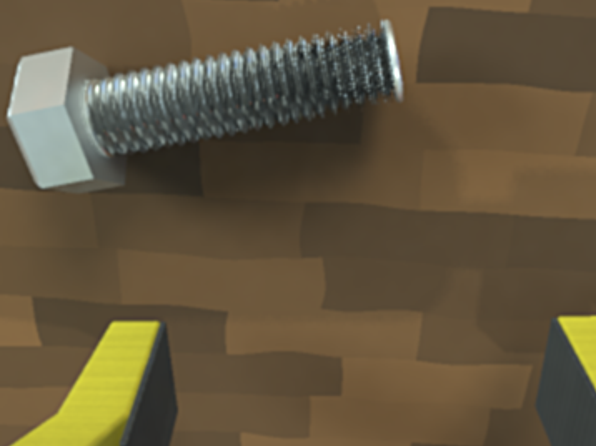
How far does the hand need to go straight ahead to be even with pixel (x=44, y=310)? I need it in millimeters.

14 mm

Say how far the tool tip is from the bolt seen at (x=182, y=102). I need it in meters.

0.054 m

